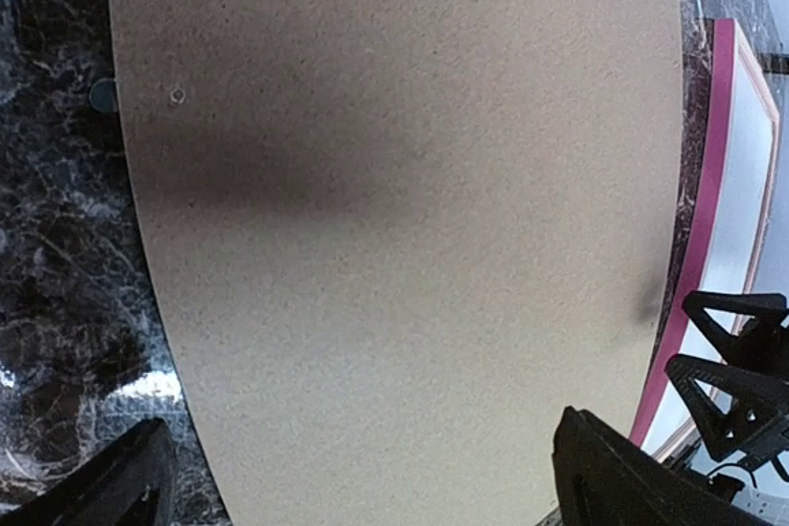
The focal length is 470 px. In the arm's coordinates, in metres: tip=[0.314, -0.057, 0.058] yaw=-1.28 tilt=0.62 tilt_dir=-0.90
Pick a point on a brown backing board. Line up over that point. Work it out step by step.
Brown backing board: at (399, 82)
Spot straight below the gripper: (280, 362)
Gap right in the image ≈ 0.041 m
Gap up in the image ≈ 0.078 m
Image right, in the arm's axes = (cos(yaw), sin(yaw)) = (cos(-1.28), sin(-1.28)) = (0.287, -0.958)
Image up, in the arm's axes = (-sin(yaw), cos(yaw)) = (0.958, 0.287)
Move = gap right × image right + gap up × image up = 0.041 × (0.287, -0.958) + 0.078 × (0.958, 0.287) = (0.086, -0.017) m
Target = tip + move = (0.314, -0.057) + (0.086, -0.017) = (0.400, -0.074) m
Length of the move = √(0.086² + (-0.017)²) = 0.088 m
Lined up to begin with (within 0.02 m)? 0.088 ≥ 0.02, so no
